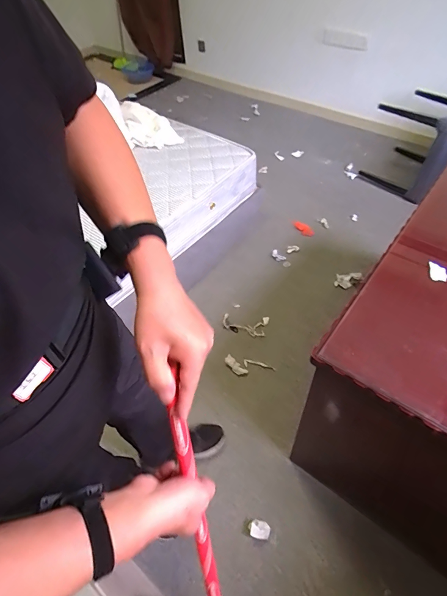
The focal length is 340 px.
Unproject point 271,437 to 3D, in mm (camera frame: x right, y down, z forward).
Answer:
(180, 523, 1282)

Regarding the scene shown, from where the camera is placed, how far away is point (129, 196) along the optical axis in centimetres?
40.0

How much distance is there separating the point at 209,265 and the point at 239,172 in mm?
479

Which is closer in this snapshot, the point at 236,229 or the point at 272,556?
the point at 272,556

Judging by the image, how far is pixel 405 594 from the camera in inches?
37.93

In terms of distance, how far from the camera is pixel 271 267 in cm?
179.3

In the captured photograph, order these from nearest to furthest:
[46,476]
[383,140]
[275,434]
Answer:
[46,476], [275,434], [383,140]

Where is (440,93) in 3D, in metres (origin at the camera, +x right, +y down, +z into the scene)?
(1.258, -1.184, 1.983)

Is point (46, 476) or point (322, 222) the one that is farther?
point (322, 222)

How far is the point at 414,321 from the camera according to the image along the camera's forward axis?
68.8 cm

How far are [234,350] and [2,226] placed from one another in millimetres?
1346

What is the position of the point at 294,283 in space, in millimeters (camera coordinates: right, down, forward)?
(358, -72, 1721)

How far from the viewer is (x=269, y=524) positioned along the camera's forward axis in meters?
1.095

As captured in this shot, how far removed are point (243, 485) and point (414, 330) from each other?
0.827m

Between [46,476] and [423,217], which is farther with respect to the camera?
[423,217]

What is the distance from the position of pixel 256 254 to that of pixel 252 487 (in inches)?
42.96

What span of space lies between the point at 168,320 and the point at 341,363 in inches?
15.16

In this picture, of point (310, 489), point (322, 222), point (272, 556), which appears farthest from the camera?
point (322, 222)

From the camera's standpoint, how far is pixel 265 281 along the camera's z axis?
1749mm

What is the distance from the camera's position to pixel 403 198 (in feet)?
6.782

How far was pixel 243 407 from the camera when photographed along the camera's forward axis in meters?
1.361

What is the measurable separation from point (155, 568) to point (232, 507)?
0.287 m

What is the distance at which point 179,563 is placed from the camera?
105.0cm
